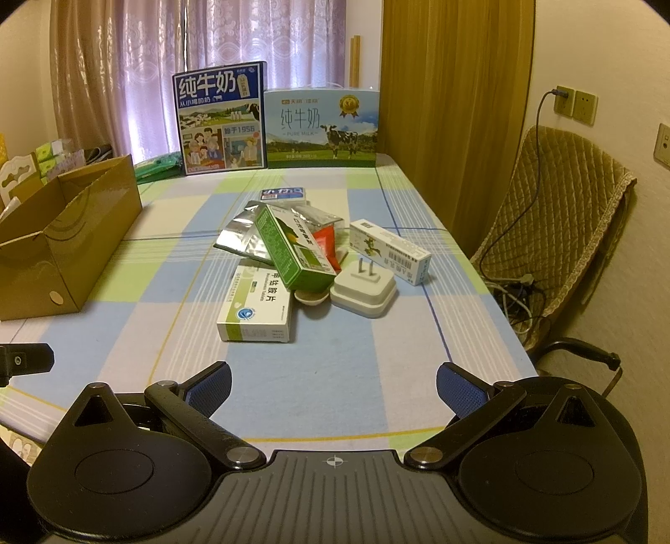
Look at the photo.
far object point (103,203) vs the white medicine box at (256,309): point (103,203)
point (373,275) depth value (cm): 34.6
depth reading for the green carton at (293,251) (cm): 33.3
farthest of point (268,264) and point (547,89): point (547,89)
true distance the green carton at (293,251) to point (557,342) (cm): 37.3
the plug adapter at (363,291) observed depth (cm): 33.3
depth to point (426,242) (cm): 47.4
